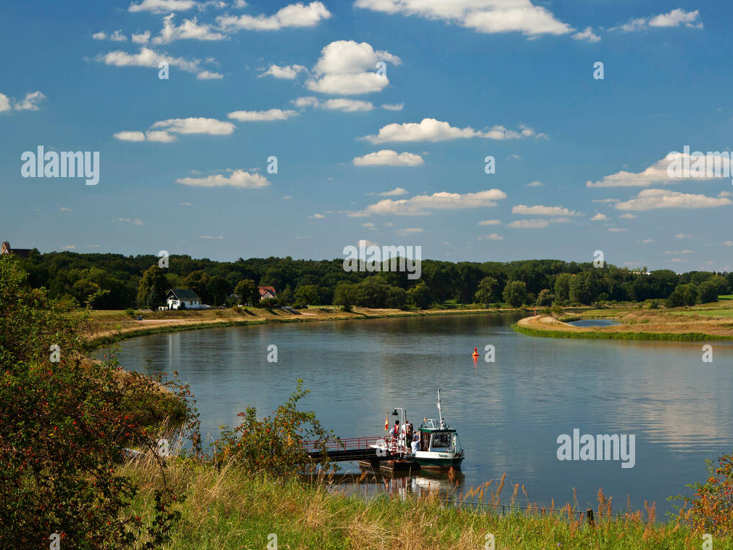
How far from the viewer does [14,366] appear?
7.93m

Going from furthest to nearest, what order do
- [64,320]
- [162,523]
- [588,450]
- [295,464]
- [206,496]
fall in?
[588,450]
[295,464]
[64,320]
[206,496]
[162,523]

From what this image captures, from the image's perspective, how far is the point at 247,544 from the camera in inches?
429

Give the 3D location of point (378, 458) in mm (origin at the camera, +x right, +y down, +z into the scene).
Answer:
(630, 9805, 35920)

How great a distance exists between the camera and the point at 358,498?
1664cm

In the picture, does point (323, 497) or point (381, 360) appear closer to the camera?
point (323, 497)

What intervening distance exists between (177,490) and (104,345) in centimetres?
543

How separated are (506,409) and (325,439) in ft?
89.1

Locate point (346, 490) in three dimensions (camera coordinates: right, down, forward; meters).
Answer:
(-0.85, 9.47, 29.55)

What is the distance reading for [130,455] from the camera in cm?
1965

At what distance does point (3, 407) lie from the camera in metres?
7.47

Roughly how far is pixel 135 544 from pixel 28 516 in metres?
2.40

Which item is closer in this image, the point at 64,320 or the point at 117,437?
the point at 117,437

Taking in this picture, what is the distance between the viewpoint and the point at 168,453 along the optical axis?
65.6 feet

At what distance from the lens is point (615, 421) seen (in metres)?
44.6

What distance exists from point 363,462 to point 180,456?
15.0m

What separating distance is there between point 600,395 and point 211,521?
156ft

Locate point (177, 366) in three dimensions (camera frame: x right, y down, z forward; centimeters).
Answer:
(-2019, 979, 7281)

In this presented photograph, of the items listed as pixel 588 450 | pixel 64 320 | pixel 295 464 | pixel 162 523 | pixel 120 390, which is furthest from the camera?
pixel 588 450

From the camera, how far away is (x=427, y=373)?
68.2 m

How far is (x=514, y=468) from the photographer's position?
33574mm

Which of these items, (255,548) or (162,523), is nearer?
(162,523)

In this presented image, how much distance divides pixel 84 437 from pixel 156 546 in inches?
89.8
